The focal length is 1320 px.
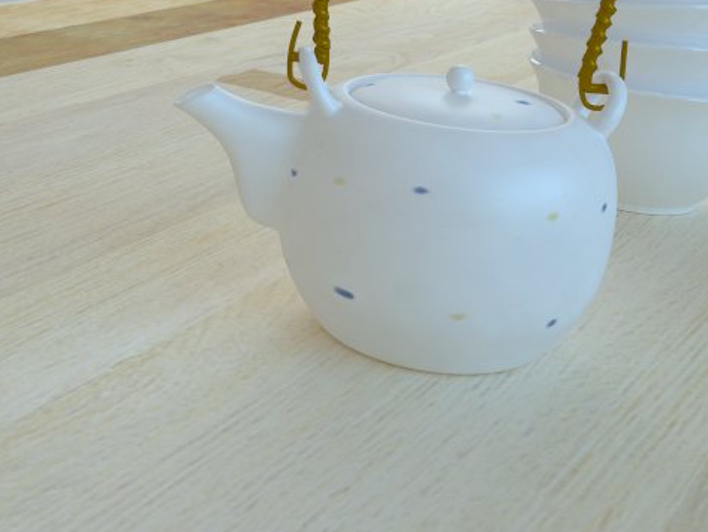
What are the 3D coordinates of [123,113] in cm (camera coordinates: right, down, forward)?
(-16, -11, 92)

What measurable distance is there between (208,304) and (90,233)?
104mm

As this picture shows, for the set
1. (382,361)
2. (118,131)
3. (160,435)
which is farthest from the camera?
(118,131)

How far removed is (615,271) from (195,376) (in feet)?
0.90

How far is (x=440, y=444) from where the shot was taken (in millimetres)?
520

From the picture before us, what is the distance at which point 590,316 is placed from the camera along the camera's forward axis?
660 millimetres

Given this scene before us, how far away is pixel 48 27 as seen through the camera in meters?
1.17

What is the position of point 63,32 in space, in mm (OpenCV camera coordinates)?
(-260, -208, 1157)

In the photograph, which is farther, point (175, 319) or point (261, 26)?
point (261, 26)

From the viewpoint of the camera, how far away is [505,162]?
53 centimetres

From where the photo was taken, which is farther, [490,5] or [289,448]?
[490,5]

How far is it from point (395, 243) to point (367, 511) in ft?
0.37

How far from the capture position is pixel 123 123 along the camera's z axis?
892 mm

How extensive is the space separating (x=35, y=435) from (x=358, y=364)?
150 millimetres

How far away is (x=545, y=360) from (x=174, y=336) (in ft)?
0.54

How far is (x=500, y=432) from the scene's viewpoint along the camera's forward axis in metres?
0.54

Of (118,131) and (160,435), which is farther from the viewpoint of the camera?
(118,131)

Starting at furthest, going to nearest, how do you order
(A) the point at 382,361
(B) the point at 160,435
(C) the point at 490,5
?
(C) the point at 490,5 > (A) the point at 382,361 > (B) the point at 160,435

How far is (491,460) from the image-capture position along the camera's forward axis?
1.68 feet

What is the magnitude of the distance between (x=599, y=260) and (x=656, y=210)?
0.27 m

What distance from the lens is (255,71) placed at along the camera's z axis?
1.09m

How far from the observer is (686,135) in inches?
30.9

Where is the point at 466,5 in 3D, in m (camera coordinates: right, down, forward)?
(0.13, -0.30, 1.53)
